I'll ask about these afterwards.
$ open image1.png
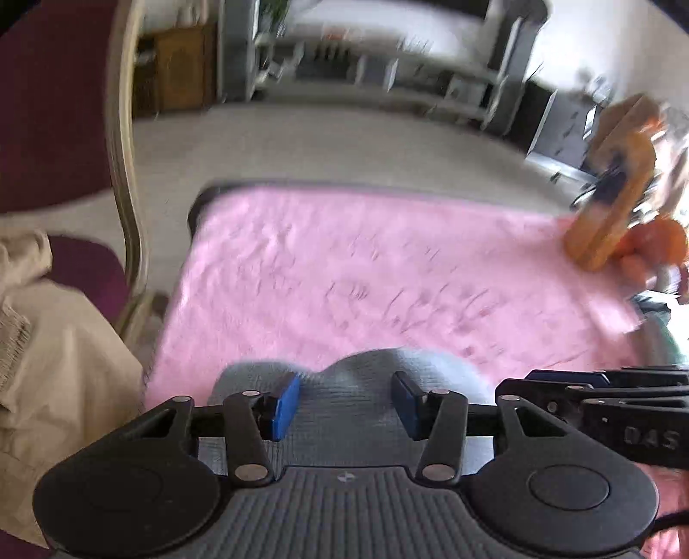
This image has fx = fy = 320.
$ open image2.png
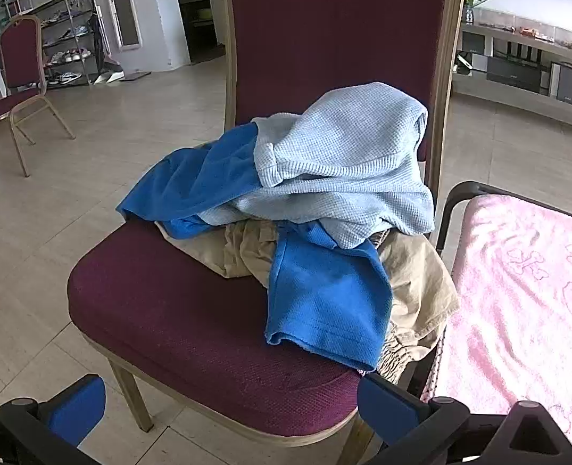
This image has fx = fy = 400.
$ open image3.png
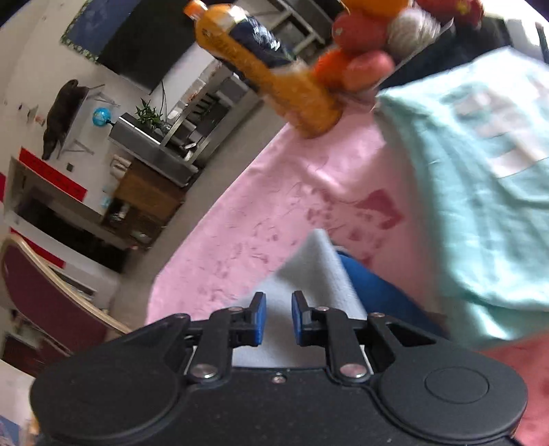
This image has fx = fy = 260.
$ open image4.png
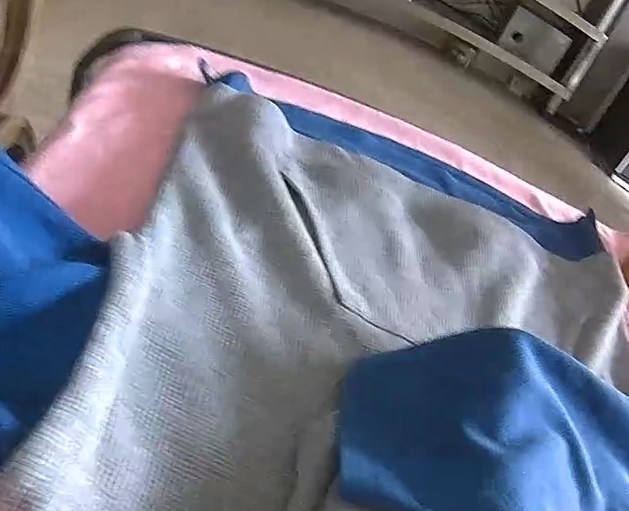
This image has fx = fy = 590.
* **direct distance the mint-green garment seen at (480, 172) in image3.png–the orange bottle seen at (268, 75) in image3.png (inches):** 11.3
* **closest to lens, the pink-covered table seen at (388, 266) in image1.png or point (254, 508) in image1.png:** point (254, 508) in image1.png
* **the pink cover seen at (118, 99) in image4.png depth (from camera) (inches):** 17.3
